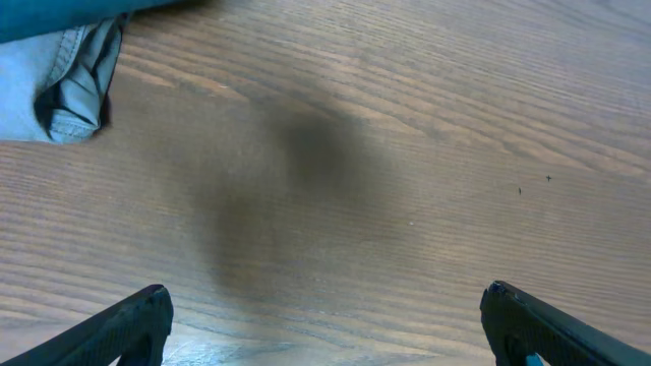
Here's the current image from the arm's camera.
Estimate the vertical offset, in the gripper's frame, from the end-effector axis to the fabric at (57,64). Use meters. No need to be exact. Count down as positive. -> -0.05
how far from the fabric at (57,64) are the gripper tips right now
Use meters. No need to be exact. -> 0.24
